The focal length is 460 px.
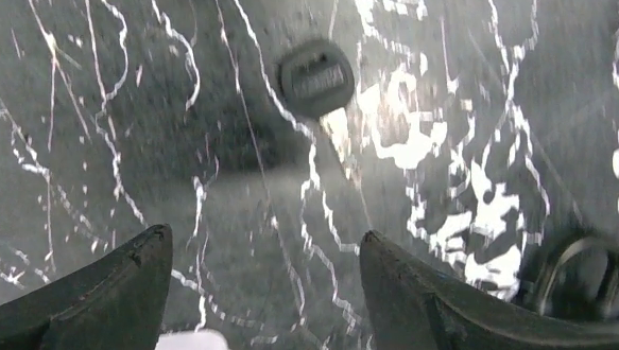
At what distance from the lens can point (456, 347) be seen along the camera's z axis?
2.96 inches

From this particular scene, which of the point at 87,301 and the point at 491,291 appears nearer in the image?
the point at 87,301

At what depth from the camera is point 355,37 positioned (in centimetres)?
17.5

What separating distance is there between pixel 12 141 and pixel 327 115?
125 millimetres

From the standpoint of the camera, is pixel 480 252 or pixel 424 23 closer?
pixel 424 23

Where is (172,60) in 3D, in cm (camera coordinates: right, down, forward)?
(-5.1, -4.3, 16.8)

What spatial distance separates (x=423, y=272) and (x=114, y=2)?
13.6 cm

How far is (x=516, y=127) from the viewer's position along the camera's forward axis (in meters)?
0.20

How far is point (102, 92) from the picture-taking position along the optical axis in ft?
0.55

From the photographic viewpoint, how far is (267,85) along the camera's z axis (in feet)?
0.58

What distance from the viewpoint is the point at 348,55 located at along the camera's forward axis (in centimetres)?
17.8

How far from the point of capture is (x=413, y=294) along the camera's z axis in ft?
0.31

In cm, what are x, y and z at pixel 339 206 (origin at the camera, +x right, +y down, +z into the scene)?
(1.3, 1.4, 20.4)

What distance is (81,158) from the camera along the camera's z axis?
17.8 centimetres

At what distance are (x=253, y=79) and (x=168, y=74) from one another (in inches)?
1.26

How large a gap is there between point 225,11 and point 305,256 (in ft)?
0.36

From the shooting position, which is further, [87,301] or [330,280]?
[330,280]

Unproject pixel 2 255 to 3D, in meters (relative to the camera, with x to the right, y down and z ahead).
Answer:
(-0.135, 0.035, 0.189)

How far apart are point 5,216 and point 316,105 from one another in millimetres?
139

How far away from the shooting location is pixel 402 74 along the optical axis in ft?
0.60

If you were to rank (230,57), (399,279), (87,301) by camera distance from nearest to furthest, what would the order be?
(87,301) < (399,279) < (230,57)

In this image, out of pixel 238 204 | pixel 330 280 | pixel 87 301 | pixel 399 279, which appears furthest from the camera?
pixel 330 280
